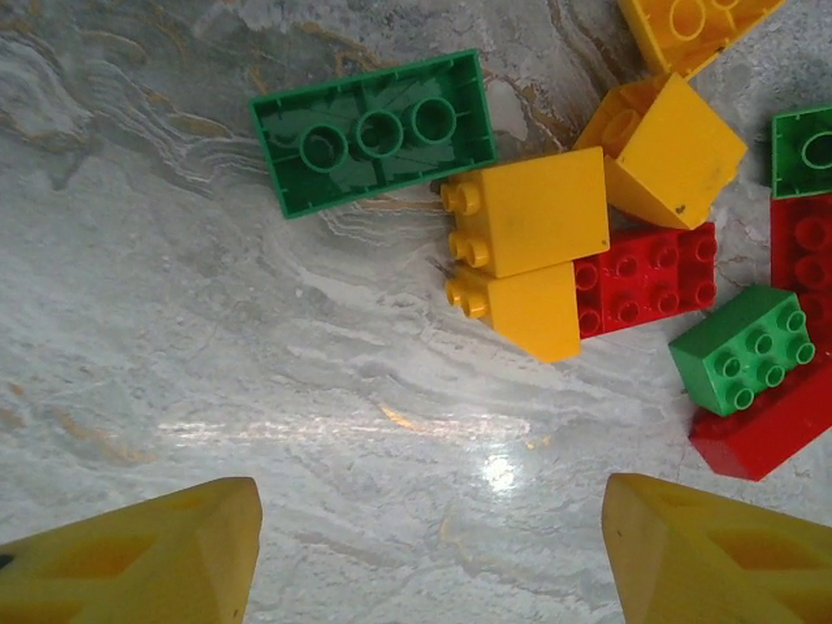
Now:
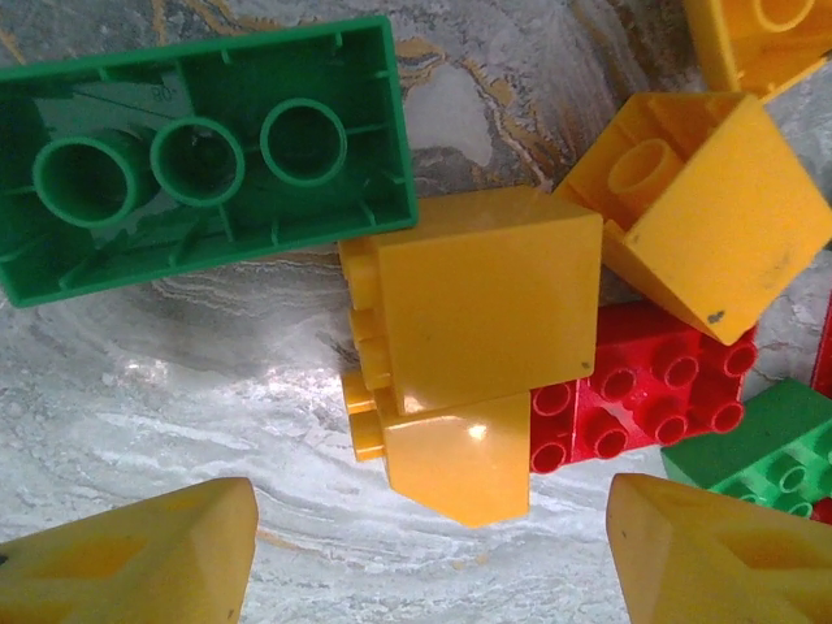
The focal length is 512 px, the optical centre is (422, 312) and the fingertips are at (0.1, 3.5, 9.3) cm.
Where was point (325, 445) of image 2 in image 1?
[434, 341]
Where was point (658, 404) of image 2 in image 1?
[656, 287]
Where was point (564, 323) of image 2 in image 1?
[588, 213]
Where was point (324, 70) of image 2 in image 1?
[439, 83]
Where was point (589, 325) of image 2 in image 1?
[603, 215]
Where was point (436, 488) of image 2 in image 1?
[523, 328]
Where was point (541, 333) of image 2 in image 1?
[575, 220]
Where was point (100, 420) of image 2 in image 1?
[292, 324]
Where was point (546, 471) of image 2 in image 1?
[589, 334]
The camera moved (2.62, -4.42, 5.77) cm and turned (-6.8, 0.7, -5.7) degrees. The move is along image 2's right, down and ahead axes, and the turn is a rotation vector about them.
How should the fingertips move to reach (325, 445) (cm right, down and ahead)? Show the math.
Match in image 1: (434, 341)
Lens distortion: small
Corrected for the turn = (434, 341) rotated by (6.8, -0.7, 5.7) degrees = (428, 281)
Parallax in y = 281 − 445 = -164 px
Pixels from centre = 281 − 312 = -31 px
Depth = (focal length × move down − pixels from centre × move ahead) ÷ parallax = (512 × (-4.42) − (-31) × 5.77) ÷ (-164) = (-2263.04 − (-178.87)) ÷ (-164) = -2084.17 ÷ (-164) = 12.7 cm
Right of the camera = (x − centre x) × depth ÷ focal length = (325 − 422) × 12.7 ÷ 512 = -2.4 cm
Down from the camera = (y − centre y) × depth ÷ focal length = (445 − 312) × 12.7 ÷ 512 = 3.3 cm
Offset = (right, down, depth) − fingertips = (-2.4, 3.3, 12.7) − (0.1, 3.5, 9.3) = (-2.5, -0.2, 3.4) cm
Between the fingers? no
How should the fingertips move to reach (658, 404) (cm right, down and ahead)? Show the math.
Match in image 1: (656, 287)
Lens distortion: small
Corrected for the turn = (656, 287) rotated by (6.8, -0.7, 5.7) degrees = (655, 249)
Parallax in y = 249 − 404 = -155 px
Pixels from centre = 249 − 312 = -63 px
Depth = (focal length × move down − pixels from centre × move ahead) ÷ parallax = (512 × (-4.42) − (-63) × 5.77) ÷ (-155) = (-2263.04 − (-363.51)) ÷ (-155) = -1899.53 ÷ (-155) = 12.3 cm
Right of the camera = (x − centre x) × depth ÷ focal length = (658 − 422) × 12.3 ÷ 512 = 5.7 cm
Down from the camera = (y − centre y) × depth ÷ focal length = (404 − 312) × 12.3 ÷ 512 = 2.2 cm
Offset = (right, down, depth) − fingertips = (5.7, 2.2, 12.3) − (0.1, 3.5, 9.3) = (5.6, -1.3, 3.0) cm
Between the fingers? no
